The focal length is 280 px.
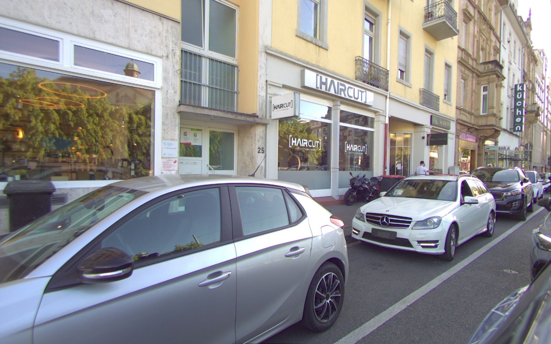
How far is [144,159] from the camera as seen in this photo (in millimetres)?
7087

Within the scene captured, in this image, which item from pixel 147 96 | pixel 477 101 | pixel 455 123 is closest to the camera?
pixel 147 96

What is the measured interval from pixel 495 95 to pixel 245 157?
21477mm

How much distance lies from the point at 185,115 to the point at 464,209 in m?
6.23

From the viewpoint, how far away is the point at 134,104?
307 inches

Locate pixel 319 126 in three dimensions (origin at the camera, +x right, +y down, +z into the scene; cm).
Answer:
(170, -146, 1025)

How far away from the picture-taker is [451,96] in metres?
17.6

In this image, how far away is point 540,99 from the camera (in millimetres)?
42085

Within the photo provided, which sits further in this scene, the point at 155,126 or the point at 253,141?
the point at 253,141

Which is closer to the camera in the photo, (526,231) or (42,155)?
(526,231)

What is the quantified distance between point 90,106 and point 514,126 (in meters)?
37.6

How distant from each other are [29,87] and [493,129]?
2692cm

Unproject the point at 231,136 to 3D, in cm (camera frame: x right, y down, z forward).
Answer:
(-124, -94, 870)

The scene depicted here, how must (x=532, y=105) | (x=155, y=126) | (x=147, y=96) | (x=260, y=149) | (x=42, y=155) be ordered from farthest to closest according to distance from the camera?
(x=532, y=105) > (x=42, y=155) > (x=260, y=149) > (x=147, y=96) > (x=155, y=126)

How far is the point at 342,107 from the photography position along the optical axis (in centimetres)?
1056

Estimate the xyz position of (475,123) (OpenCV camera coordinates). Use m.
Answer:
(14.29, -3.09, 20.02)

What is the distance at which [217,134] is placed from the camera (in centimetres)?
928

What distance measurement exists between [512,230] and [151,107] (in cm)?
917

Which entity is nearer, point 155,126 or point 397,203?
point 397,203

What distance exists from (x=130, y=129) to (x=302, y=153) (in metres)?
9.90

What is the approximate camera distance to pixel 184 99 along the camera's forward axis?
7.14 meters

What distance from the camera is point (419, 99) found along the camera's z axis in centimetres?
1433

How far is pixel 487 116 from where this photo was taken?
2090 centimetres
